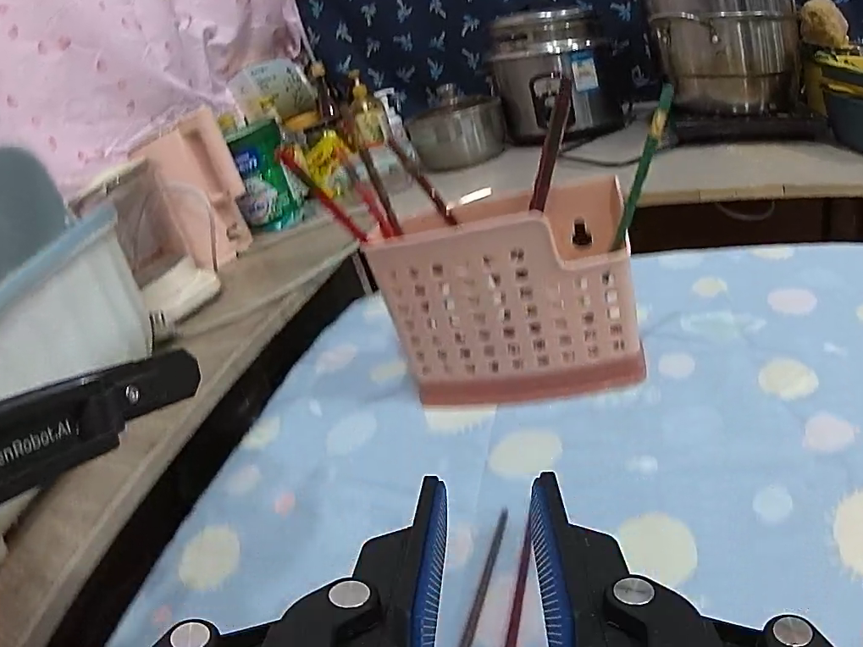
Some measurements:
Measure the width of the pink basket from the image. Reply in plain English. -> The pink basket is approximately 17.7 centimetres in width.
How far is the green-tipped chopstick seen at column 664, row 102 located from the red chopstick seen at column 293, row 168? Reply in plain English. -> The vector from the green-tipped chopstick seen at column 664, row 102 to the red chopstick seen at column 293, row 168 has a length of 25.6 centimetres.
